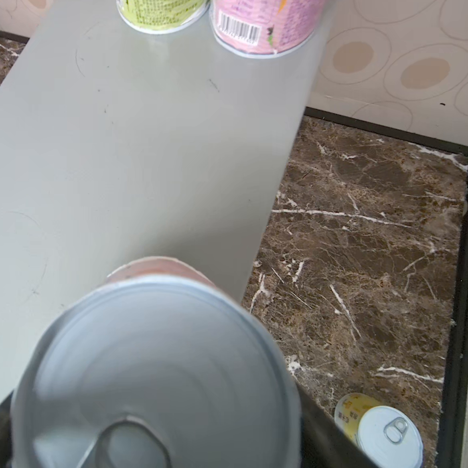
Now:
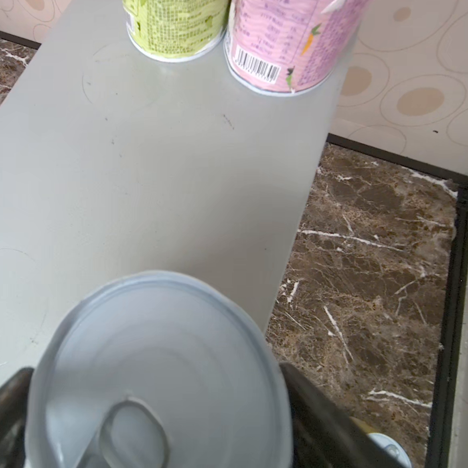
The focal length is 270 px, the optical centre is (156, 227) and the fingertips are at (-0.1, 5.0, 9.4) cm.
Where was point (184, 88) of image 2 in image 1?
[173, 59]
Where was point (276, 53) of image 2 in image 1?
[255, 13]
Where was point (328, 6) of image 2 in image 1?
out of view
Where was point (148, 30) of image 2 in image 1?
[135, 3]
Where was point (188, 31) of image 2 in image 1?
[172, 0]
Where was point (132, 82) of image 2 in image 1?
[122, 55]
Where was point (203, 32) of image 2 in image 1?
[187, 1]
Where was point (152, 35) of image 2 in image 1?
[139, 7]
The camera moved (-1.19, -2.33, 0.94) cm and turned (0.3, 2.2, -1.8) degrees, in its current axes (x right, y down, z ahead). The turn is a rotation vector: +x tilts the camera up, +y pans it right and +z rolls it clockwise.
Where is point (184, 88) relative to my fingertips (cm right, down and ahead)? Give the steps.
Match in image 1: (173, 59)
Lens distortion: small
Corrected for the turn = (173, 59) rotated by (-0.3, -2.2, 1.8) degrees = (168, 62)
Parallax in y = 62 - 88 = -26 px
Pixels from centre = 62 - 227 = -165 px
Depth = (focal length × move down - pixels from centre × move ahead) / parallax = (270 × (-2.33) - (-165) × 0.94) / (-26) = (-629.1 - (-155.1)) / (-26) = -474 / (-26) = 18.2 cm
Right of the camera ≈ 1.9 cm
Down from the camera ≈ -8.8 cm
Offset = (right, down, depth) - fingertips = (1.9, -8.8, 18.2) - (-0.1, 5.0, 9.4) = (2.0, -13.8, 8.8) cm
If I closed now, would that point be between the fingertips? no
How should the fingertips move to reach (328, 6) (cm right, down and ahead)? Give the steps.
Match in image 1: out of view, so can't triangulate
Depth ≈ 12.5 cm
Right of the camera ≈ 8.0 cm
Down from the camera ≈ -9.6 cm
Offset = (right, down, depth) - fingertips = (8.0, -9.6, 12.5) - (-0.1, 5.0, 9.4) = (8.1, -14.6, 3.1) cm
If I closed now, would that point be between the fingertips? no
